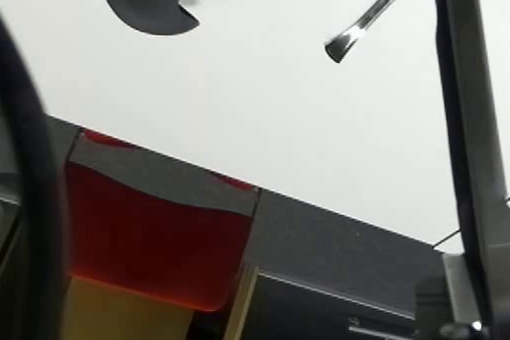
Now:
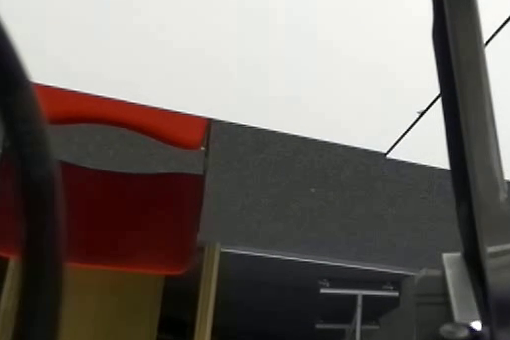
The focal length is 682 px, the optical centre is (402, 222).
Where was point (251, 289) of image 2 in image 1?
[282, 313]
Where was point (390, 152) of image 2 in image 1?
[436, 246]
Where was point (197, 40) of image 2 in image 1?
[262, 125]
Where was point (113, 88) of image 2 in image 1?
[173, 151]
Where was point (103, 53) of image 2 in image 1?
[169, 121]
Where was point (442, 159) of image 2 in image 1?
hidden
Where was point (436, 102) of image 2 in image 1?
hidden
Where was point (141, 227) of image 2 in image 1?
[183, 260]
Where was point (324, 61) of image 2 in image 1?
[384, 161]
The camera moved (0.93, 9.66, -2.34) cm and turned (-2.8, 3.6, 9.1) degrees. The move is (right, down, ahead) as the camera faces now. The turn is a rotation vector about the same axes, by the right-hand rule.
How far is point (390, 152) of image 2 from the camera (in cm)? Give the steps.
Match in image 1: (436, 246)
Lens distortion: small
Corrected for the turn = (436, 246) rotated by (2.8, -3.6, -9.1) degrees = (394, 211)
Parallax in y = 211 - 152 = 59 px
Pixels from centre = 211 - 222 = -11 px
Depth = (focal length * move down - pixels from centre * move ahead) / parallax = (682 * 9.66 - (-11) * (-2.34)) / 59 = (6588.12 - 25.74) / 59 = 6562.38 / 59 = 111.2 cm
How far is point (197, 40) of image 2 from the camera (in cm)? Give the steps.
Match in image 1: (262, 125)
Lens distortion: small
Corrected for the turn = (262, 125) rotated by (2.8, -3.6, -9.1) degrees = (199, 117)
Parallax in y = 117 - 40 = 77 px
Pixels from centre = 117 - 222 = -105 px
Depth = (focal length * move down - pixels from centre * move ahead) / parallax = (682 * 9.66 - (-105) * (-2.34)) / 77 = (6588.12 - 245.7) / 77 = 6342.42 / 77 = 82.4 cm
